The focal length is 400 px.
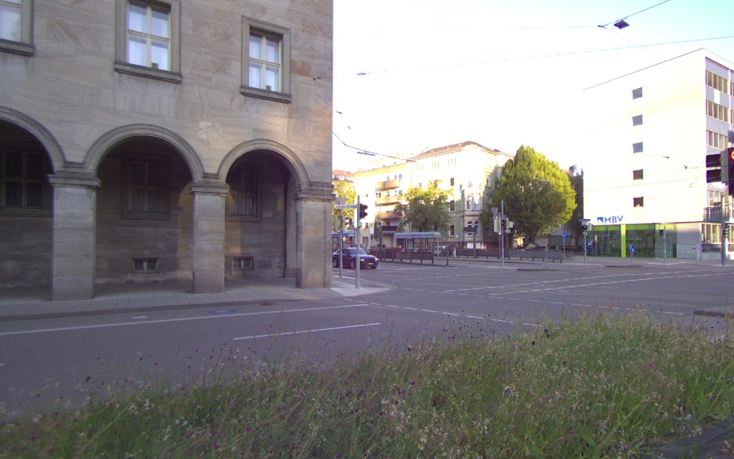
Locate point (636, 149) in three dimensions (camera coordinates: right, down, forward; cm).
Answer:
(3393, -962, 5043)

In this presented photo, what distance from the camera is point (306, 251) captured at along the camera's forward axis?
14856 mm

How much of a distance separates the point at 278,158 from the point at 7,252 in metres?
9.25

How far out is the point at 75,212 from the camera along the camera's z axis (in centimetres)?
1153

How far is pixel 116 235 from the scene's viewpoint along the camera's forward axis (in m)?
14.9

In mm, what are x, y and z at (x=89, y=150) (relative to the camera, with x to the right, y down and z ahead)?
(-7931, -2158, 11650)

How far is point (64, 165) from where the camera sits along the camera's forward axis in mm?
11371

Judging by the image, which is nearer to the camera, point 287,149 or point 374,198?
point 287,149

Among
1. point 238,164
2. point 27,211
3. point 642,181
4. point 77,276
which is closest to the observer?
point 77,276

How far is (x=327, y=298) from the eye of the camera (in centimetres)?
1254

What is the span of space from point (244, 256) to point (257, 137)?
219 inches

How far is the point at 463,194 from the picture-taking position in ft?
206

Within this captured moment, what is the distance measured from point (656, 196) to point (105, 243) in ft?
184

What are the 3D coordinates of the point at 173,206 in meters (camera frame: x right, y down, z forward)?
(-7.55, -0.85, 15.86)

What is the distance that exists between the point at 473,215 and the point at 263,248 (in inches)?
1957

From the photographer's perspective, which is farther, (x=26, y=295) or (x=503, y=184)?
(x=503, y=184)

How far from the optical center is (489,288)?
1476 centimetres

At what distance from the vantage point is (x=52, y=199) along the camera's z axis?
36.8 ft

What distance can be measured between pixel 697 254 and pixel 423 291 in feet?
157

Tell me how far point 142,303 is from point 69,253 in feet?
9.02

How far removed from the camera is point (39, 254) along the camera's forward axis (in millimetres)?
13809

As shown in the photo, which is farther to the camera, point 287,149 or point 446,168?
point 446,168

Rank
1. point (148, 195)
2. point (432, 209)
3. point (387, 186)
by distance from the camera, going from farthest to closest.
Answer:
point (387, 186), point (432, 209), point (148, 195)
